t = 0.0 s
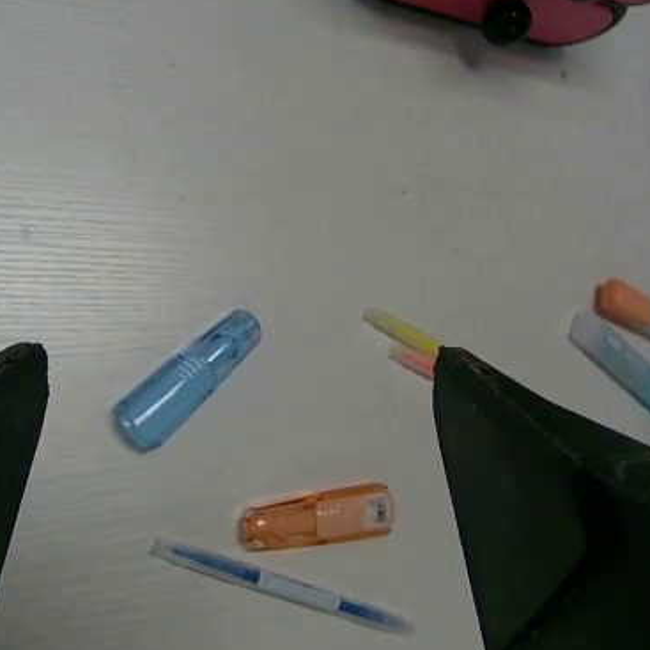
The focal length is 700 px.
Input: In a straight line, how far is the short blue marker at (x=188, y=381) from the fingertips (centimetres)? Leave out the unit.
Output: 18.2
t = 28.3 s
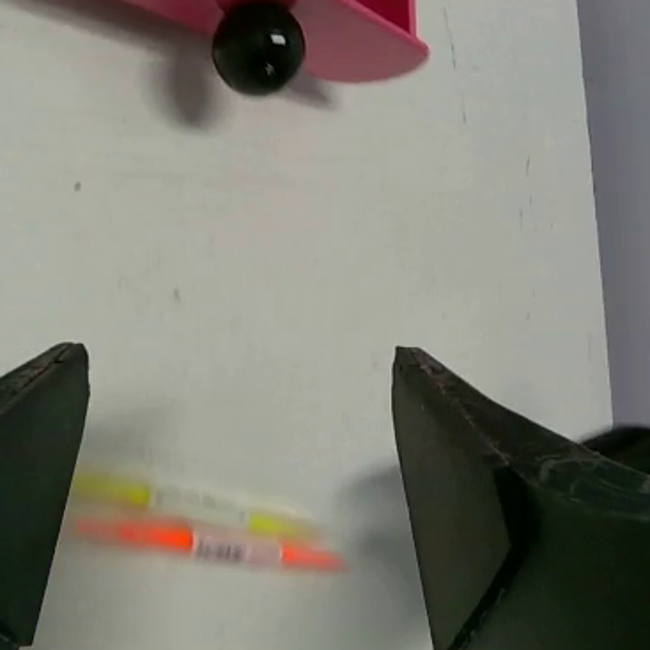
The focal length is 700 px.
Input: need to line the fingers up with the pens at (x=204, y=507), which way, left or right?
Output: left
